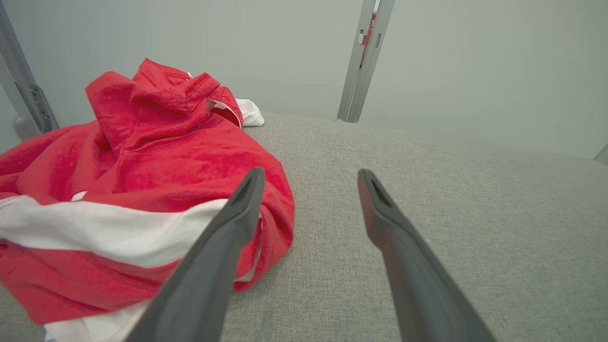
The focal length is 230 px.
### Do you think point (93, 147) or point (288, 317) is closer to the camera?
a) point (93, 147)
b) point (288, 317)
b)

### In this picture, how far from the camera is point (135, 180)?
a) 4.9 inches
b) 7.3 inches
b)

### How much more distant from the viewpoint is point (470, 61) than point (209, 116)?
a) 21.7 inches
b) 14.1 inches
b)

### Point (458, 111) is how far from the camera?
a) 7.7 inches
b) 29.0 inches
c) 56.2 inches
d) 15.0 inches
b)

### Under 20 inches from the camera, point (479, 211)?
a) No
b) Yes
b)

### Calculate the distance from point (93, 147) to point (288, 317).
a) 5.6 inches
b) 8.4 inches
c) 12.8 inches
b)

